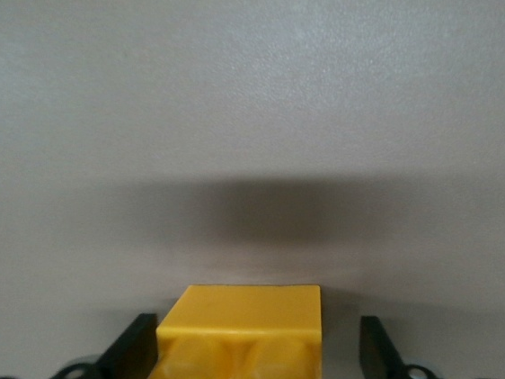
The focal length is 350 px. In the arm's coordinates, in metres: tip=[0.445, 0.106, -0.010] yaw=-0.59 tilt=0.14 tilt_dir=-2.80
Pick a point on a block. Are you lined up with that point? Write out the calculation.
Block: pixel (243, 310)
Going straight down, the gripper lands at: (260, 323)
Error right in the picture ≈ -0.004 m
Error up in the picture ≈ 0.018 m
Picture right, in the arm's axes = (cos(yaw), sin(yaw)) = (cos(-0.59), sin(-0.59)) = (0.831, -0.556)
Picture up, in the arm's axes = (-sin(yaw), cos(yaw)) = (0.556, 0.831)
Move = error right × picture right + error up × picture up = -0.004 × (0.831, -0.556) + 0.018 × (0.556, 0.831) = (0.007, 0.017) m
Target = tip + move = (0.445, 0.106) + (0.007, 0.017) = (0.452, 0.123) m
Distance to move = √(0.007² + 0.017²) = 0.018 m
Lined up (within 0.02 m)? 0.018 < 0.02, so yes
